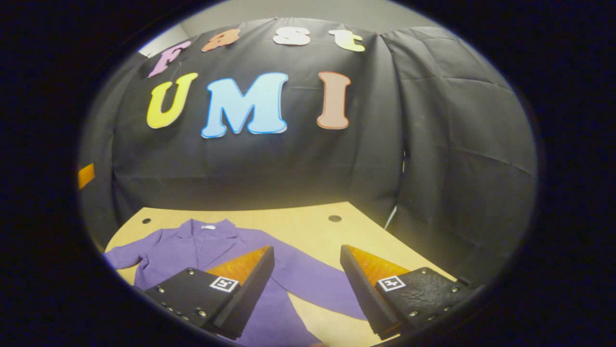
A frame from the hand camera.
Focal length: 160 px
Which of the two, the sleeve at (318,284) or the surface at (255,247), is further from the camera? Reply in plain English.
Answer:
That would be the surface at (255,247).
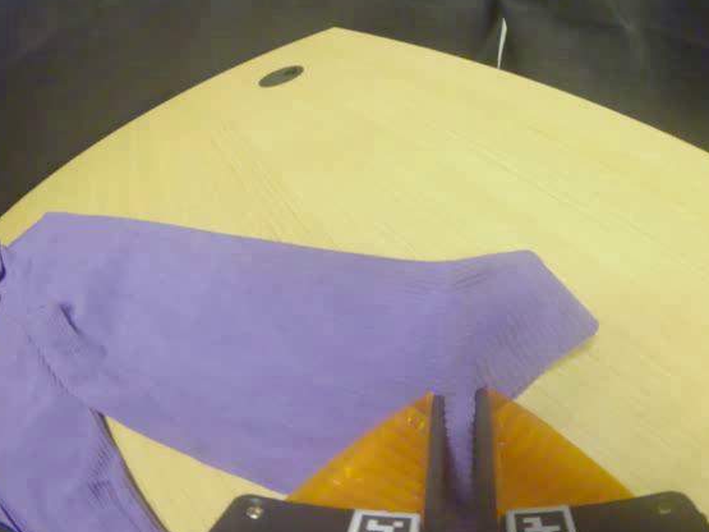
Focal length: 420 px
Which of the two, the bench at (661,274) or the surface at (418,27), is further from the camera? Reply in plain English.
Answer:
That would be the surface at (418,27).
